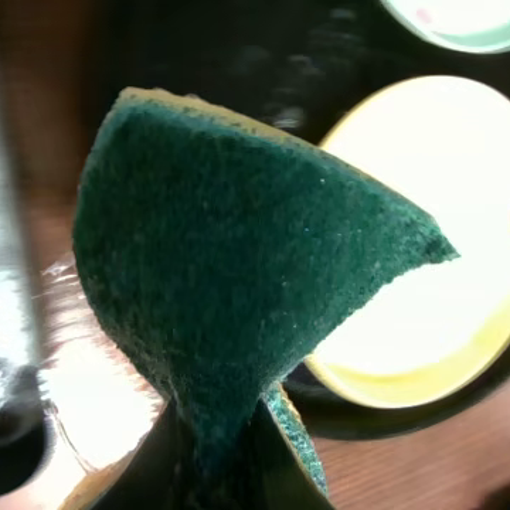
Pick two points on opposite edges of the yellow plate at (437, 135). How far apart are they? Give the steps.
Real size ≈ 19.6 cm
Opposite edges: (420, 404), (443, 76)
Apparent size = √((443 − 420)² + (404 − 76)²) = 329 px
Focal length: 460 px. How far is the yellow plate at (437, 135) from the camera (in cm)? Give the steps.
Depth = focal length × real size ÷ apparent size = 460 × 19.6 ÷ 329 = 27.4 cm
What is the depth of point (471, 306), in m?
0.30
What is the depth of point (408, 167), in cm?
26.0
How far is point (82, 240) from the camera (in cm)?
9.2
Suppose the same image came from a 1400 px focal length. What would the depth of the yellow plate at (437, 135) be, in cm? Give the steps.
Depth = focal length × real size ÷ apparent size = 1400 × 19.6 ÷ 329 = 83.4 cm
